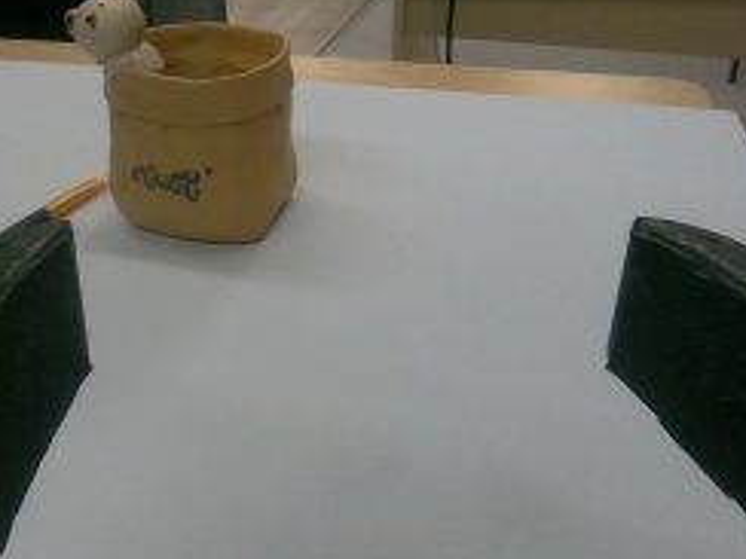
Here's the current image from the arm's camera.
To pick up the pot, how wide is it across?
Maybe 75mm.

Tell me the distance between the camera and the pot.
The camera is 263mm from the pot.

